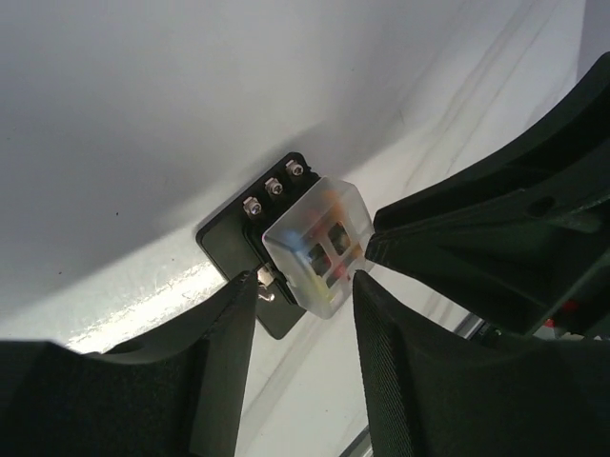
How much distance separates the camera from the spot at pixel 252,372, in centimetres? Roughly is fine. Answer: About 21cm.
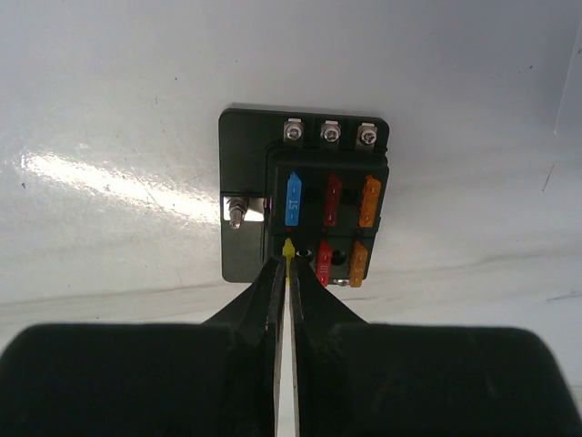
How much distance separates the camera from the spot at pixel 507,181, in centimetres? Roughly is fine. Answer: About 17cm.
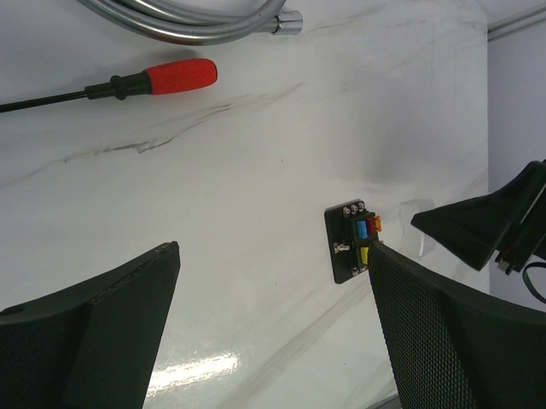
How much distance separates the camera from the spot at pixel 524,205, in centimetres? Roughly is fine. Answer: About 26cm.
